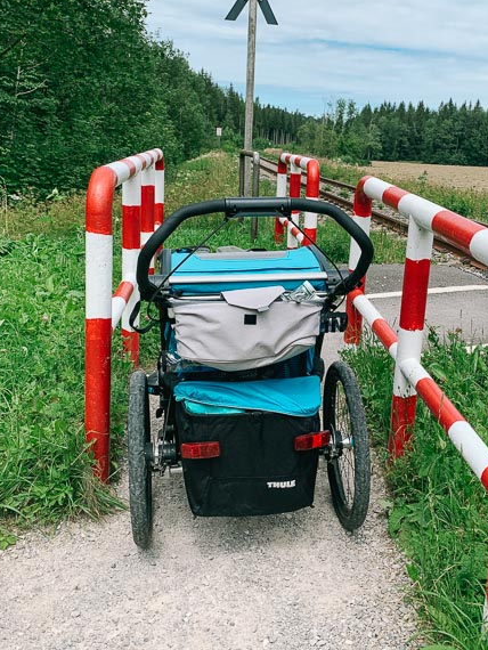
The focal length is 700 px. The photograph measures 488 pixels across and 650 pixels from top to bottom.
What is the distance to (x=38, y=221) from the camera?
841 cm

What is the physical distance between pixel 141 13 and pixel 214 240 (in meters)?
15.0

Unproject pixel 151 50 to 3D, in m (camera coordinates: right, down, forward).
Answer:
(-3.30, -9.75, 24.72)

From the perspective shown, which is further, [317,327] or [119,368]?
[119,368]

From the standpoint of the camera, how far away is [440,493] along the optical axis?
2.82 m

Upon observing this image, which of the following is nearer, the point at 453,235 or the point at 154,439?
the point at 453,235

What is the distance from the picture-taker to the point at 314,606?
240cm

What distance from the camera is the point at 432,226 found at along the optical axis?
2572mm

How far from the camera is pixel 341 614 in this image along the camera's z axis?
2.36 m

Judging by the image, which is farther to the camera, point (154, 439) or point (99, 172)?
point (154, 439)

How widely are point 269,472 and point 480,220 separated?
39.2 feet

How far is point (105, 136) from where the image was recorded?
72.1ft

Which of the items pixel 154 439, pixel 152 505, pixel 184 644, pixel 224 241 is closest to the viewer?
pixel 184 644

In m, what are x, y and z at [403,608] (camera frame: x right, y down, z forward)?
(0.53, 0.94, 2.37)

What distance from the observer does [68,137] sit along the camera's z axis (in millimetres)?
19213

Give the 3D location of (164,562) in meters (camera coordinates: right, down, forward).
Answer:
(-0.29, 0.87, 2.64)

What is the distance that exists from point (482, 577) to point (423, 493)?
71 cm

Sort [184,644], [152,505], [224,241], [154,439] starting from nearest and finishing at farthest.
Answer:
[184,644] < [152,505] < [154,439] < [224,241]

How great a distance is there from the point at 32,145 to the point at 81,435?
1553cm

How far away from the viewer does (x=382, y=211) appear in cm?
1398

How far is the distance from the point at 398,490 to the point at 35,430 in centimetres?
156

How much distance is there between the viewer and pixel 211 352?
97.0 inches

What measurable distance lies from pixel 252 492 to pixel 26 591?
845 mm
